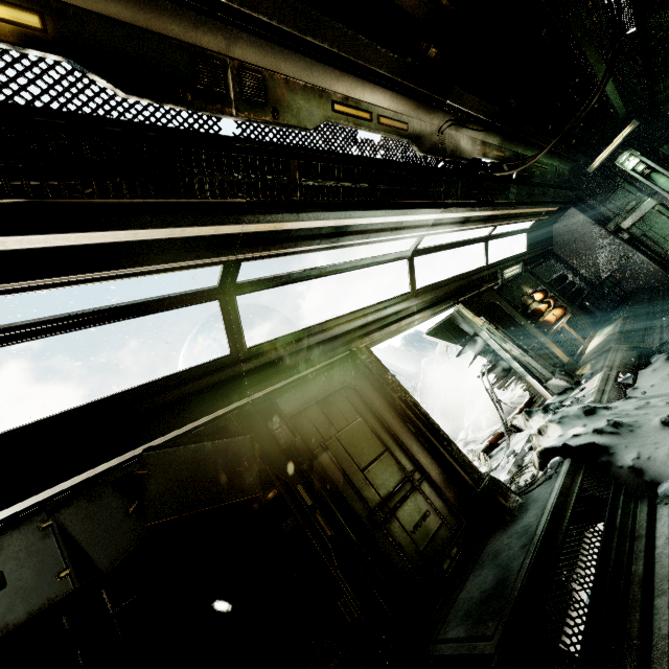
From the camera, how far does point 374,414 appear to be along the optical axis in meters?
4.41

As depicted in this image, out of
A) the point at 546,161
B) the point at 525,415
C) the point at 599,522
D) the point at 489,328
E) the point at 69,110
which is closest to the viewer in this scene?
the point at 69,110

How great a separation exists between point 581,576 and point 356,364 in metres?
3.07

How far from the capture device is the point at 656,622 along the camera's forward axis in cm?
219

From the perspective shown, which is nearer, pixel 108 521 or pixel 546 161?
pixel 108 521

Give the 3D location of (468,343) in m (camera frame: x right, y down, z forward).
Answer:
(3.03, 0.20, 7.55)

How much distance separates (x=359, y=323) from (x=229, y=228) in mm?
2603

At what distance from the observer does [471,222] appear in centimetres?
670

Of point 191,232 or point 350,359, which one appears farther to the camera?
point 350,359

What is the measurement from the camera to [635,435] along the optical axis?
375 centimetres

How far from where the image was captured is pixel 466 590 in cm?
317

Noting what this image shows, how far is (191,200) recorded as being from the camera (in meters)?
2.47

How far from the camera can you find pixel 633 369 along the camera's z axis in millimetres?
5988

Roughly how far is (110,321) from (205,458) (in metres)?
1.46

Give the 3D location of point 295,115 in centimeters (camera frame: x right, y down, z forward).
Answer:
(-35, -194, 297)

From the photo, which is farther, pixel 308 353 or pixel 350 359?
pixel 350 359

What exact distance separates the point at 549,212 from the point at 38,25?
1272 centimetres

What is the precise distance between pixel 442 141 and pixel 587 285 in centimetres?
1156

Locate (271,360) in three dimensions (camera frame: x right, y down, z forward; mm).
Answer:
(-736, 298, 3891)

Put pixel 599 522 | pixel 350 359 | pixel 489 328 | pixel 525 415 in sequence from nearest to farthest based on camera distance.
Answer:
pixel 599 522 < pixel 350 359 < pixel 525 415 < pixel 489 328

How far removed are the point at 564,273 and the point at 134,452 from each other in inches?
605

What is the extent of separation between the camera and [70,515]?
98.5 inches

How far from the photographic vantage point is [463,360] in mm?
21922
